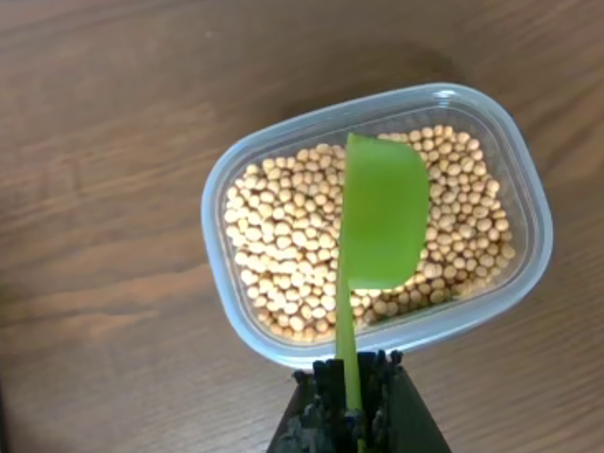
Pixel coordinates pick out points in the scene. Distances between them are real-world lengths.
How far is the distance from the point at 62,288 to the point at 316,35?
226 mm

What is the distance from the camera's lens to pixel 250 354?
12.47 inches

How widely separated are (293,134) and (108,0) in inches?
7.66

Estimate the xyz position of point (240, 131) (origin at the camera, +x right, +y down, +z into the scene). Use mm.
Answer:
(-38, -60, 345)

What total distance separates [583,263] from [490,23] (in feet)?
0.549

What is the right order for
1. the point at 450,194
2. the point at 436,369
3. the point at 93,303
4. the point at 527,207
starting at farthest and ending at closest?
the point at 93,303 → the point at 436,369 → the point at 450,194 → the point at 527,207

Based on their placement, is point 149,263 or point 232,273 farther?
point 149,263

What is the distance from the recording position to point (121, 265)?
333 mm

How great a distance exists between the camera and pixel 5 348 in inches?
12.92

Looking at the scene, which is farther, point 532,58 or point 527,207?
point 532,58

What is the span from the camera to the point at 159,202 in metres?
0.339

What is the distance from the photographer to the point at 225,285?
251mm

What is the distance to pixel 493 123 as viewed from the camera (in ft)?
0.848

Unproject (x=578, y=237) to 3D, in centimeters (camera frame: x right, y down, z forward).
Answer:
(16.9, 0.7, 31.6)

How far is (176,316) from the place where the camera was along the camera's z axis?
1.064 ft

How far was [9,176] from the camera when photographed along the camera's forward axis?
0.350 m

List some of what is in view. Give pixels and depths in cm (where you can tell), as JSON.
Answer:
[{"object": "green scoop", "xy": [384, 230]}, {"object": "clear tub", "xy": [528, 205]}, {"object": "beans", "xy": [285, 238], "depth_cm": 26.5}]
